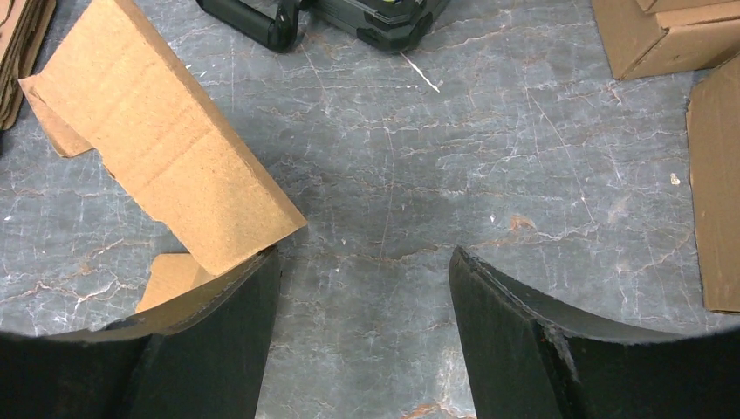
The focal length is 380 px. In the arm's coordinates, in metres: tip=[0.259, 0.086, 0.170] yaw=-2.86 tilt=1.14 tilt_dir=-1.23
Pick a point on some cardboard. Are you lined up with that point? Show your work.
Cardboard: pixel (713, 115)
Where the gripper would land if lowered vertically: (393, 280)
Gap right in the picture ~ 0.242 m
Gap up in the picture ~ 0.116 m
Picture right, in the arm's axes = (cos(yaw), sin(yaw)) = (cos(-2.86), sin(-2.86)) = (-0.961, -0.278)
Picture up, in the arm's axes = (-sin(yaw), cos(yaw)) = (0.278, -0.961)
Move = gap right * picture right + gap up * picture up = 0.242 * (-0.961, -0.278) + 0.116 * (0.278, -0.961) = (-0.200, -0.179) m
Goal = tip + move = (0.259, 0.086) + (-0.200, -0.179) = (0.059, -0.093) m
Distance to move = sqrt((-0.200)**2 + (-0.179)**2) = 0.268 m
Lined up (within 0.02 m)? 0.268 >= 0.02, so no
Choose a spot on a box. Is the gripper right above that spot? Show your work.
Box: pixel (119, 100)
Where the gripper would land if lowered vertically: (393, 280)
Gap right in the picture ~ -0.068 m
Gap up in the picture ~ 0.041 m
Picture right, in the arm's axes = (cos(yaw), sin(yaw)) = (cos(-2.86), sin(-2.86)) = (-0.961, -0.278)
Picture up, in the arm's axes = (-sin(yaw), cos(yaw)) = (0.278, -0.961)
Move = gap right * picture right + gap up * picture up = -0.068 * (-0.961, -0.278) + 0.041 * (0.278, -0.961) = (0.077, -0.020) m
Goal = tip + move = (0.259, 0.086) + (0.077, -0.020) = (0.336, 0.066) m
Distance to move = sqrt(0.077**2 + (-0.020)**2) = 0.080 m
Lined up (within 0.02 m)? 0.080 >= 0.02, so no
